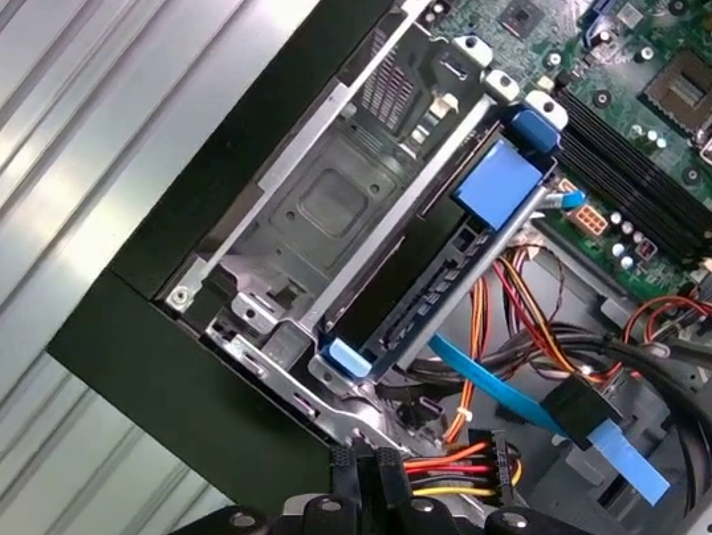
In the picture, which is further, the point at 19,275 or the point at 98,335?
the point at 19,275

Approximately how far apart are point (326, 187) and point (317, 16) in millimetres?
174

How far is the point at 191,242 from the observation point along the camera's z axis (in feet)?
0.554

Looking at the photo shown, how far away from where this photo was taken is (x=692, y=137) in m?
0.334

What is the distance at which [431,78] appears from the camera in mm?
218

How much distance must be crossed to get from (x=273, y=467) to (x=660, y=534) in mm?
183

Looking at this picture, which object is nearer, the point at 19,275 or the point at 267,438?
the point at 267,438

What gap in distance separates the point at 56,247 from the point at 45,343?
0.211 ft

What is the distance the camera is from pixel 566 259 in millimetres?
342

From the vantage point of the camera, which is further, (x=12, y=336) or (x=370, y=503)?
(x=12, y=336)

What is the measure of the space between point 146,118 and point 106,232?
0.080m

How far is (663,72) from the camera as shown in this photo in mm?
331

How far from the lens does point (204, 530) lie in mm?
96

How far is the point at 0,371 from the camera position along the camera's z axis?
33.9 cm

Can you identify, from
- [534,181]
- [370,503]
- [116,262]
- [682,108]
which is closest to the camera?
[370,503]

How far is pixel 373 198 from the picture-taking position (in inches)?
13.39

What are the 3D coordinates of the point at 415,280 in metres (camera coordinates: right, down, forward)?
(0.022, 0.005, 0.193)

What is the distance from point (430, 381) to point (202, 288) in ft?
0.475

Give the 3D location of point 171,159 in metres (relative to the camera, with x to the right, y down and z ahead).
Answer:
(-0.122, -0.071, 0.340)

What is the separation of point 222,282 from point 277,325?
0.094ft

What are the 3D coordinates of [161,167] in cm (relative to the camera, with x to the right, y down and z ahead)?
(-12.9, -6.6, 34.0)

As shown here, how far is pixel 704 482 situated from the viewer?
0.225 meters

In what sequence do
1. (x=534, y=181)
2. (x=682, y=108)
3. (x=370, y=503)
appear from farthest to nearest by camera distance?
(x=682, y=108) > (x=534, y=181) > (x=370, y=503)
